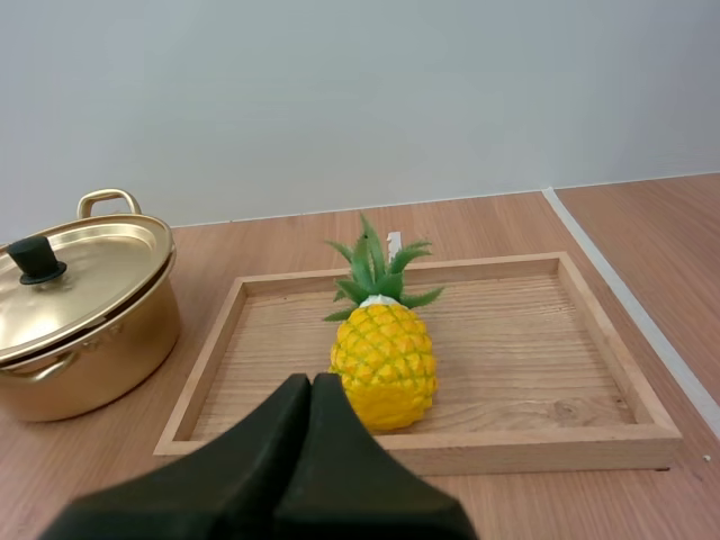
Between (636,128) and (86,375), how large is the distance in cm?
50.8

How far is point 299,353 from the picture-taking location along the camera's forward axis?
0.977 ft

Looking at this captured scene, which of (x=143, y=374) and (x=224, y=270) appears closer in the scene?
(x=143, y=374)

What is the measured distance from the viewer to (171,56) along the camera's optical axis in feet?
1.273

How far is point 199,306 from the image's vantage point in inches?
14.62

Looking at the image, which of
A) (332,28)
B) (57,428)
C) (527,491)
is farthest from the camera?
(332,28)

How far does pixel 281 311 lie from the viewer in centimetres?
33.8

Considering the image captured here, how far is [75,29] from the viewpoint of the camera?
1.233 ft

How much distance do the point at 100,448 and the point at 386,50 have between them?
0.374m

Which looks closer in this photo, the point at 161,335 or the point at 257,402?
the point at 257,402

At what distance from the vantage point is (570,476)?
213 millimetres

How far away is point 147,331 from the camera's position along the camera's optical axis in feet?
0.955

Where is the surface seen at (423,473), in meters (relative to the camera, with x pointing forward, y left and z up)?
(0.220, -0.031, -0.101)

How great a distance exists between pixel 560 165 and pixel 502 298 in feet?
0.695

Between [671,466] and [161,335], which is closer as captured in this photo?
[671,466]

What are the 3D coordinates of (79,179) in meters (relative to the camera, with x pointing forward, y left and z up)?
(0.465, 0.305, 0.103)

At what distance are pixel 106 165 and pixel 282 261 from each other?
224 millimetres

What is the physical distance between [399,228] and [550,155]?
0.172m

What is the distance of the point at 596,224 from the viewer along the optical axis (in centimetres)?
39.5

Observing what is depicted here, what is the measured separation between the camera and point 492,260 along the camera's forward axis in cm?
33.1

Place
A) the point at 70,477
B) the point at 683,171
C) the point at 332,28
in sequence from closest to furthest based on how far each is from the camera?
the point at 70,477 < the point at 332,28 < the point at 683,171

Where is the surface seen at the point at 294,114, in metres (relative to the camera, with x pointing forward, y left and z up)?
(0.419, 0.066, 0.155)

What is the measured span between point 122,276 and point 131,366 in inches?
2.37
